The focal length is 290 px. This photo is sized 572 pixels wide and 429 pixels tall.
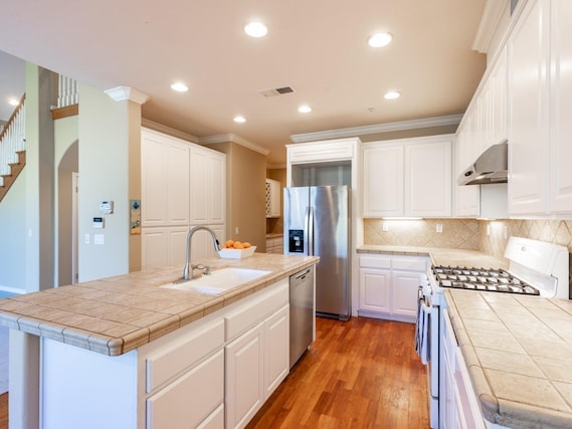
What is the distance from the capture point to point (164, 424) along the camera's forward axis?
1.17 meters

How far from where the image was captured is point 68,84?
4.32m

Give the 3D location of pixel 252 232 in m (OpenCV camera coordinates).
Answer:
(-0.62, 0.34, 5.39)

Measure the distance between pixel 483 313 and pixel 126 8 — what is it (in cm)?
265

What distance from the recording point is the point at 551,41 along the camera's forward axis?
3.31 feet

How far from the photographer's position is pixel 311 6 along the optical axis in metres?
1.80

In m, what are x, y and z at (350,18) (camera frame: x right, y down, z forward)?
(0.43, -1.31, 1.91)

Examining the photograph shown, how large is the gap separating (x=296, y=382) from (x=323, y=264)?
1711 millimetres

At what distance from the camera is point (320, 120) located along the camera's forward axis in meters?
3.96

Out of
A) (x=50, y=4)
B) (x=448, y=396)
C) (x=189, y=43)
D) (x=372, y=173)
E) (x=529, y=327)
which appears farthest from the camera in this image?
(x=372, y=173)

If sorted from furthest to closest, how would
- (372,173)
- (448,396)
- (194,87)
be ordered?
1. (372,173)
2. (194,87)
3. (448,396)

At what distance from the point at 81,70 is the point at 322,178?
327cm

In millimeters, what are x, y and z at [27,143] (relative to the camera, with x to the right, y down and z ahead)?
(-3861, -1069, 4343)

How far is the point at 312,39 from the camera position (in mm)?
2138

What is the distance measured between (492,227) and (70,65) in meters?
4.35

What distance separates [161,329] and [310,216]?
9.62 feet

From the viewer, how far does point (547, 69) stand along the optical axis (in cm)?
103

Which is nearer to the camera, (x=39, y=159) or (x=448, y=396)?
(x=448, y=396)

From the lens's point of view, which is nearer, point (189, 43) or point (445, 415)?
point (445, 415)

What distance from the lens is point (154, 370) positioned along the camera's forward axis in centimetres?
112

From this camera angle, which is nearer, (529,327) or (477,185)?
(529,327)

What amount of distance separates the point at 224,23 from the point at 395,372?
121 inches

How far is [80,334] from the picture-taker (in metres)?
1.03
